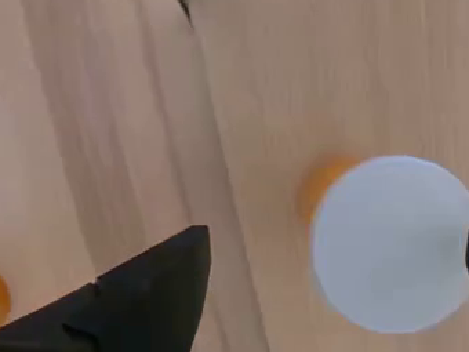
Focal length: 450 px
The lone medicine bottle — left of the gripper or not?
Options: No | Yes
No
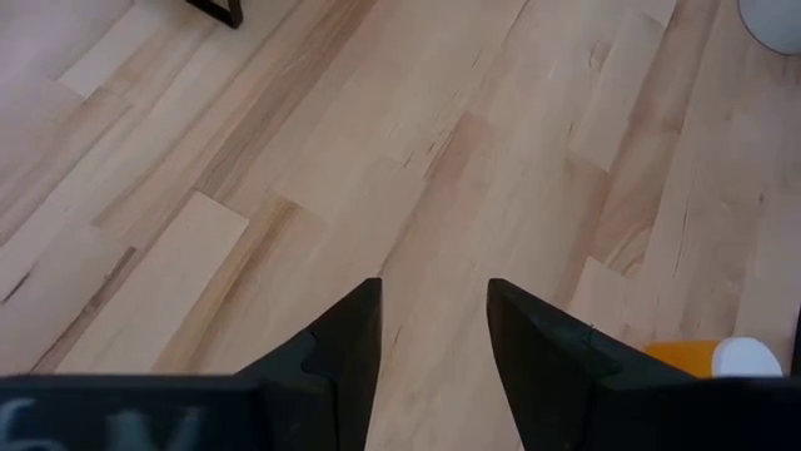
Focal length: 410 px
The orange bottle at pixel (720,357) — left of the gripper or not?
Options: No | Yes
No
